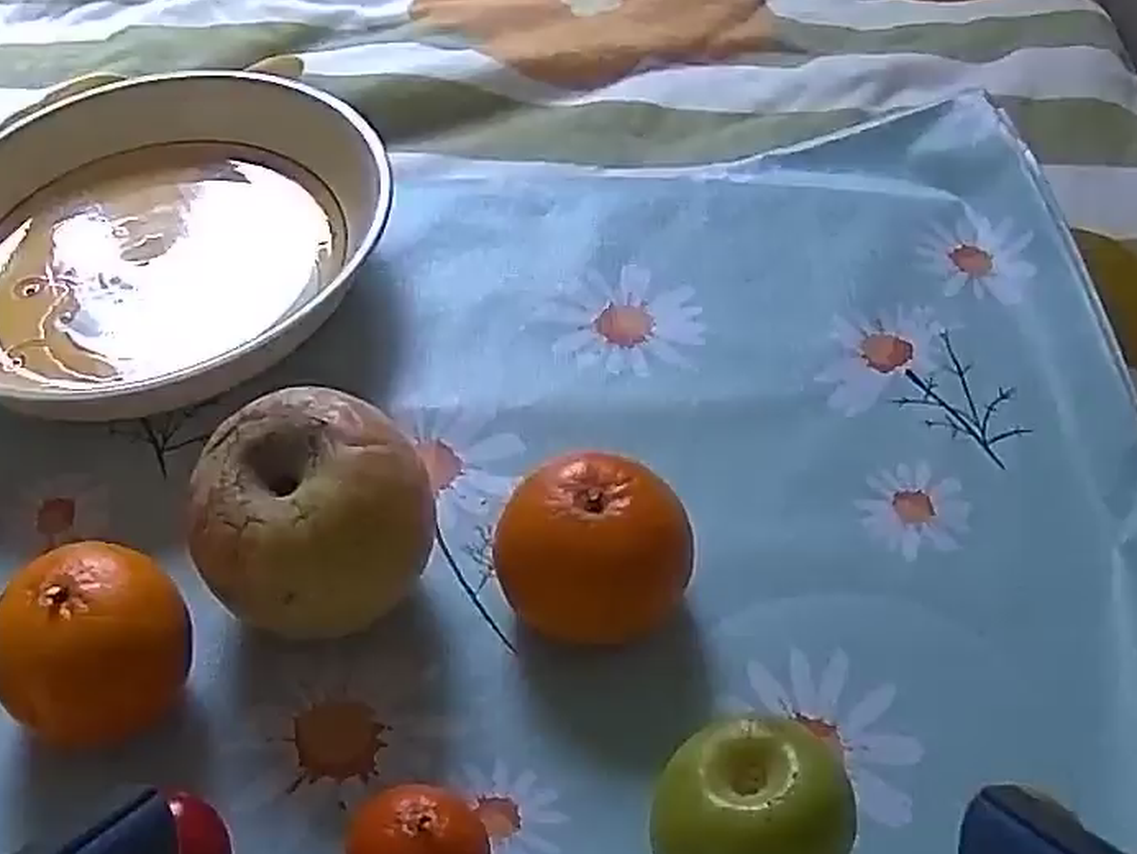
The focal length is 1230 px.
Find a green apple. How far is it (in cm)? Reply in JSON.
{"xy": [750, 828], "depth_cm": 28.1}
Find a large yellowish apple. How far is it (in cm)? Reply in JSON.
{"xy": [312, 501], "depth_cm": 32.3}
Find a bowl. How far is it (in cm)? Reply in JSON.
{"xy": [138, 242], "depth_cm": 46.8}
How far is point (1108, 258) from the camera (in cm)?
71.3
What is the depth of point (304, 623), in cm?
33.4
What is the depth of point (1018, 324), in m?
0.454
